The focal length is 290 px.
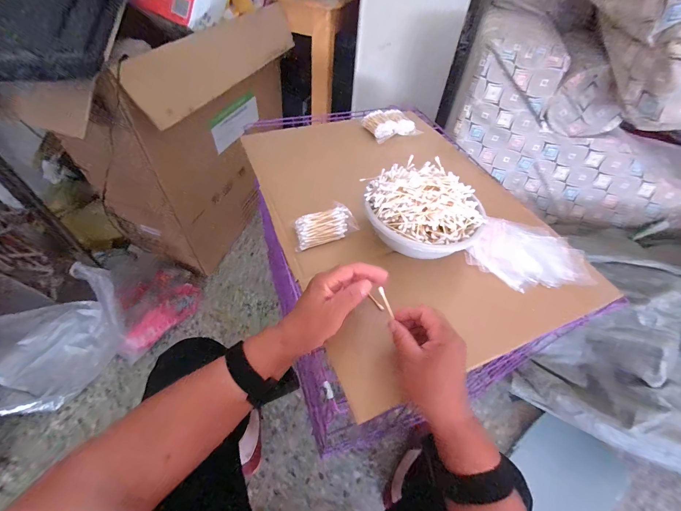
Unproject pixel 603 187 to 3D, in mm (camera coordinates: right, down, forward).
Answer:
(712, -185, 797)

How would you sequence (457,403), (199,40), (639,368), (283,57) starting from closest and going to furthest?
1. (457,403)
2. (639,368)
3. (199,40)
4. (283,57)

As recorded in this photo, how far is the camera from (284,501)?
72.8cm

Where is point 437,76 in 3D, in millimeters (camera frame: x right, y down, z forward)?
(333, -618, 1013)

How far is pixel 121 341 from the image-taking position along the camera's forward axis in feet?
2.93

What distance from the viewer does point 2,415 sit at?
0.70m

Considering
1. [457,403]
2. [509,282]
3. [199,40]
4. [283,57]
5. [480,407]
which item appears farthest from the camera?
[283,57]

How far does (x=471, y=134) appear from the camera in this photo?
2.642 ft

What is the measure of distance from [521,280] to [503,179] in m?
0.50

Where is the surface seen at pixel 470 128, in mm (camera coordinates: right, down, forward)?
(351, -344, 796)

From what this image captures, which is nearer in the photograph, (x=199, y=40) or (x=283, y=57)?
(x=199, y=40)

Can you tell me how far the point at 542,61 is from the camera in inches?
25.57

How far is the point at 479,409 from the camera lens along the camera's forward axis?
895mm

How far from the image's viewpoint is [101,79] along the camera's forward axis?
58.1 centimetres

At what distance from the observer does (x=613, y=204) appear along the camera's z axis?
815 mm

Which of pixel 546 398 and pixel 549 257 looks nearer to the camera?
pixel 549 257

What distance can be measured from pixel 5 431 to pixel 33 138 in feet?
2.46

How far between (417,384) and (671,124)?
69.7 centimetres

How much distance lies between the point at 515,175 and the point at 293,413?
93.6 cm

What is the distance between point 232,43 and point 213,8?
0.14m

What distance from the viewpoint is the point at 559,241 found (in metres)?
0.52

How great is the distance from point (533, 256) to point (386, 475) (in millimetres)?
666

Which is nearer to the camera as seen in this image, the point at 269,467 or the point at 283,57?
the point at 269,467
